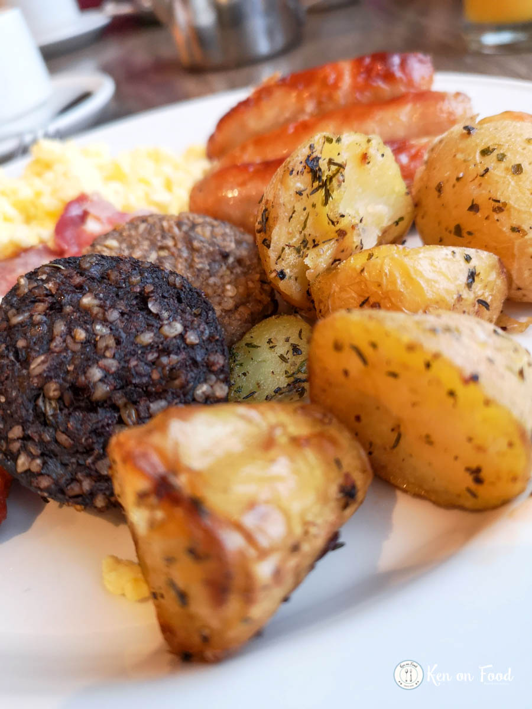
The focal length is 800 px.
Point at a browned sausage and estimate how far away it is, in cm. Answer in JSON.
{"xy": [362, 121], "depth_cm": 26.4}
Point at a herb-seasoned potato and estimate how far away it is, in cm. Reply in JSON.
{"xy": [232, 510], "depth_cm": 15.1}
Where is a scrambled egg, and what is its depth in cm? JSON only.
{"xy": [124, 578], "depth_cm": 18.4}
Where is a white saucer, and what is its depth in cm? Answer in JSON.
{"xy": [73, 33], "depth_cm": 61.8}
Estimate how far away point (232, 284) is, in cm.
22.8
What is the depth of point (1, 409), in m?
0.188
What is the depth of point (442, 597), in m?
0.165
